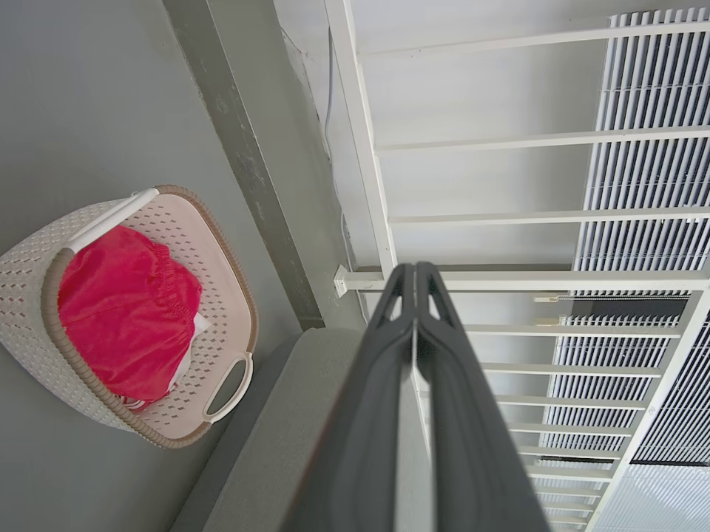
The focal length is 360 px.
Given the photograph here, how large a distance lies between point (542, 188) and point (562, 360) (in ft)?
1.87

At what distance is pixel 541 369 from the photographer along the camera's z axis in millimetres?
1119

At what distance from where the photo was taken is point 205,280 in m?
0.56

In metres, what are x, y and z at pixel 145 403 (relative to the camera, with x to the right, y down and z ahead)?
(-0.268, 0.177, 0.495)

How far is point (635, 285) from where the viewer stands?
0.84 metres

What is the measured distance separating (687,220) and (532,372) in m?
0.64

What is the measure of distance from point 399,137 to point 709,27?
0.69 meters

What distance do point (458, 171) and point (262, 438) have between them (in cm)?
80.9

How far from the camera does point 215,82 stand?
2.108 ft

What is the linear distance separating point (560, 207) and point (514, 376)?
0.64 m

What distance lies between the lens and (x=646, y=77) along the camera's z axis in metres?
0.59

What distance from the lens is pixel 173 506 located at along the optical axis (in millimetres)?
595

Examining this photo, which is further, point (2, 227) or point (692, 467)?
point (692, 467)

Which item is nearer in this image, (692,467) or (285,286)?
(285,286)

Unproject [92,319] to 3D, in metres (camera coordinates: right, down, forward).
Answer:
(-0.289, 0.059, 0.428)

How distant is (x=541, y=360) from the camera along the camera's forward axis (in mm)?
1178

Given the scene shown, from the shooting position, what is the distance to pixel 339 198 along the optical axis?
112.7 centimetres

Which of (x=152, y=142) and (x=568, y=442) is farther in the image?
(x=568, y=442)

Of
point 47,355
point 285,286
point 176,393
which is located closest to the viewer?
point 47,355

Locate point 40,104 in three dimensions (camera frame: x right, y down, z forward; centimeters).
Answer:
(-35.9, -18.5, 43.0)

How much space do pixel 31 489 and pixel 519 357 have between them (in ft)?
3.98

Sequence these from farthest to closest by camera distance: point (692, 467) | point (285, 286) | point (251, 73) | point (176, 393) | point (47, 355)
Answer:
point (692, 467)
point (285, 286)
point (251, 73)
point (176, 393)
point (47, 355)

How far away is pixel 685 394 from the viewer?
3.502ft
